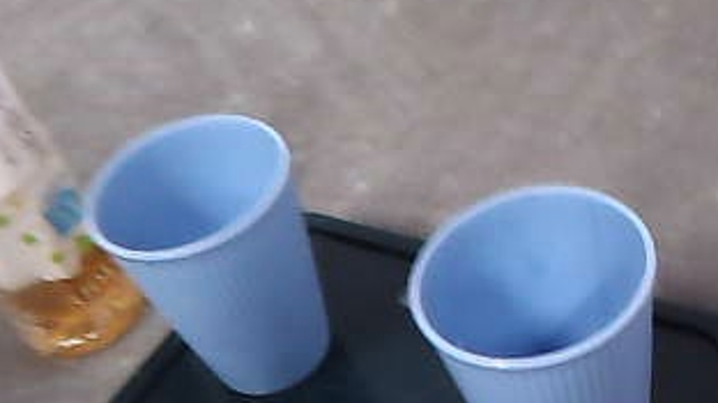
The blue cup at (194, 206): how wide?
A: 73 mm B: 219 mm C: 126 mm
A: 73 mm
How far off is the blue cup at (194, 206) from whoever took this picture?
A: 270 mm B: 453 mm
B: 453 mm
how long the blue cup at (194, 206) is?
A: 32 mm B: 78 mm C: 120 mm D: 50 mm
C: 120 mm
